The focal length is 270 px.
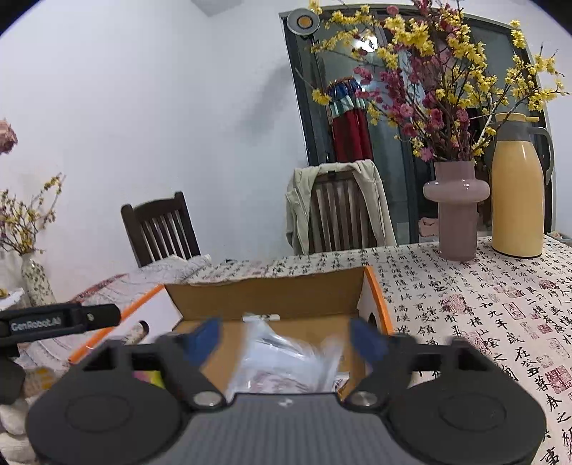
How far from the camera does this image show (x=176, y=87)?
1.208 metres

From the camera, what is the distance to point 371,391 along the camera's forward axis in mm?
60

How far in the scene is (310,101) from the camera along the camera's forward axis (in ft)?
5.839

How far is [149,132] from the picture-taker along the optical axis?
102.6 cm

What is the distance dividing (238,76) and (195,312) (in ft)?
6.371

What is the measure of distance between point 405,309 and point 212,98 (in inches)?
76.42

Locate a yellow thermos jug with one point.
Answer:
(517, 186)

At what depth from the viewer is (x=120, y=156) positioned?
85.4 cm

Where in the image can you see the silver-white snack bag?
[286, 358]

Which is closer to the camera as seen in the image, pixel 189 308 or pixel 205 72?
pixel 189 308

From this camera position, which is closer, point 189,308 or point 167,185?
point 189,308

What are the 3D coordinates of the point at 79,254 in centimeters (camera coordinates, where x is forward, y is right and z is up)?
(66.5, -67.0, 1.3)

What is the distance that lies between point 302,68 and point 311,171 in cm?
109.8

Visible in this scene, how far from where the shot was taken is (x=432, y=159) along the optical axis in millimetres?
455

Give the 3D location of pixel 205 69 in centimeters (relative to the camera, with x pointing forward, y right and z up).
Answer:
(153.0, -60.1, 138.7)

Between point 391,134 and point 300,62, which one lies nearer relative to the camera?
point 300,62

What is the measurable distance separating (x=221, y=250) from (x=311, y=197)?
675 millimetres

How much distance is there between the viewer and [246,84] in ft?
5.537

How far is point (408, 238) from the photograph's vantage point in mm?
2071
